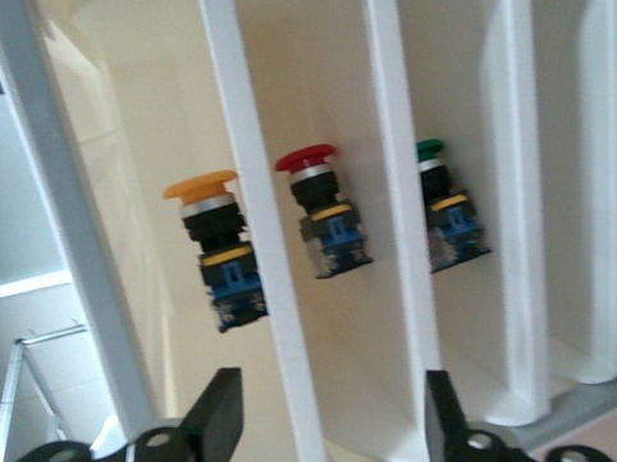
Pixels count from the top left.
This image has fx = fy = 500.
Query: how far to the orange-capped button near (215, 246) from the fingertips
A) 0.073 m B) 0.116 m
Result: B
